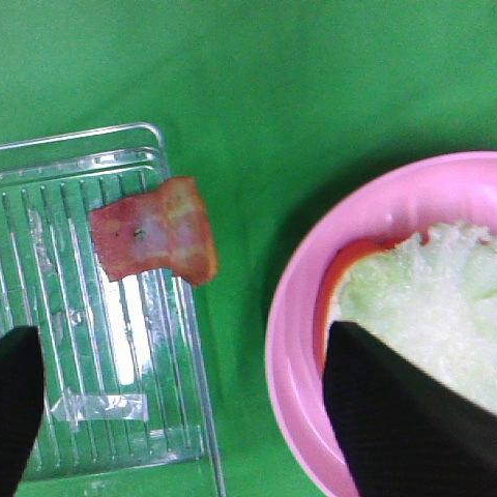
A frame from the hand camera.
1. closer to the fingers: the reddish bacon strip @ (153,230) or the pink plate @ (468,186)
the reddish bacon strip
